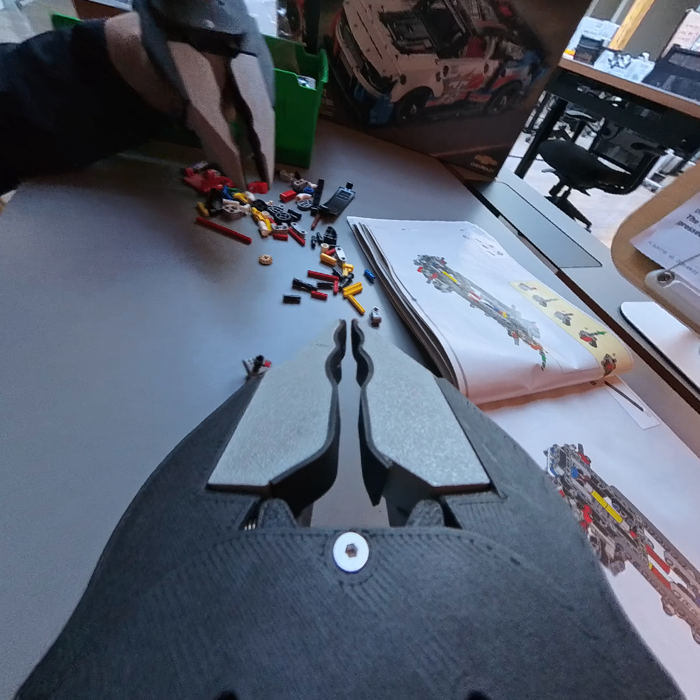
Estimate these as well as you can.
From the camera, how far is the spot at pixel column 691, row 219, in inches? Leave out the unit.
10.6
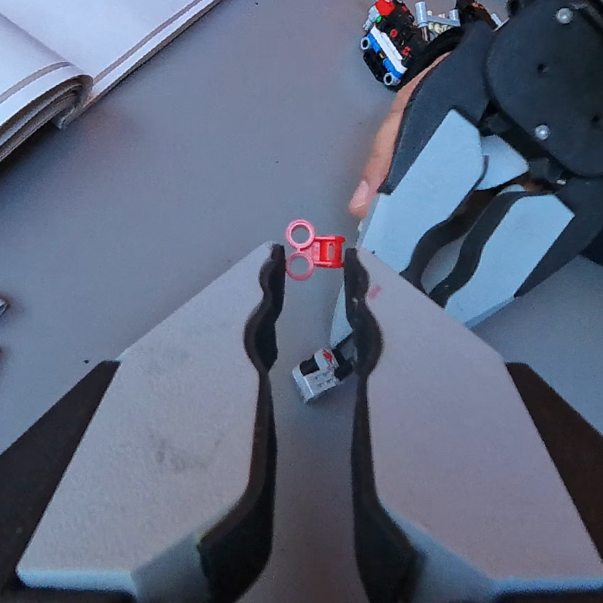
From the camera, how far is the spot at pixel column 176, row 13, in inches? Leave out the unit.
11.7
